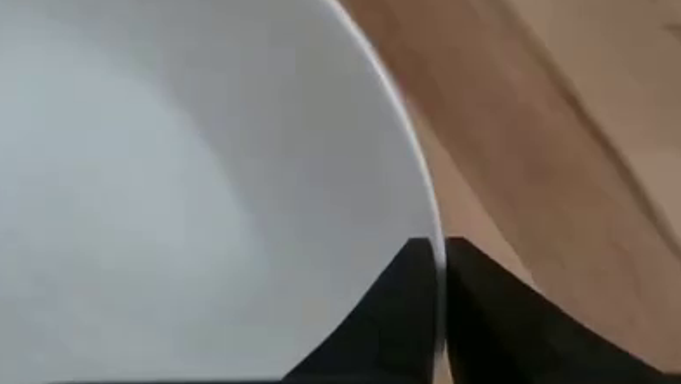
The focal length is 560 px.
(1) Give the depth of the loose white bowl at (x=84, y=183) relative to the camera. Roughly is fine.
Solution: 13cm
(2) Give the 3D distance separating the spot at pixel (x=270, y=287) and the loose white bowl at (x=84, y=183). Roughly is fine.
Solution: 5cm
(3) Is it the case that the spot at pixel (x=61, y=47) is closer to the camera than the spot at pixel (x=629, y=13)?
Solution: yes
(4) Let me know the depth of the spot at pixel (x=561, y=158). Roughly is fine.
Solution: 17cm
